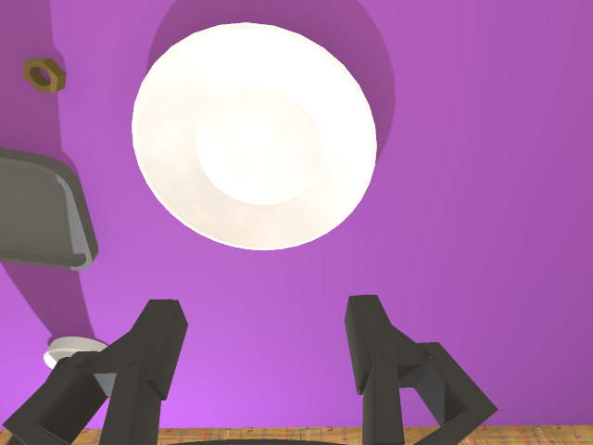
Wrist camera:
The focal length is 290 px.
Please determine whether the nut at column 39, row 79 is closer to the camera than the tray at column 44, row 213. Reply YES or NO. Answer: YES
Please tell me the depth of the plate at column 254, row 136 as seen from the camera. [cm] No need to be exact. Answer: 23
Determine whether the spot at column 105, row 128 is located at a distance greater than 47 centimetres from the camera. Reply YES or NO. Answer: NO
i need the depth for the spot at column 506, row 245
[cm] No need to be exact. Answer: 31
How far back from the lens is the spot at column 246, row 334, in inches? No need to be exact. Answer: 16
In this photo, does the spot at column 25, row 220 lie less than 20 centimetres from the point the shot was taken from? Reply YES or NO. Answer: NO
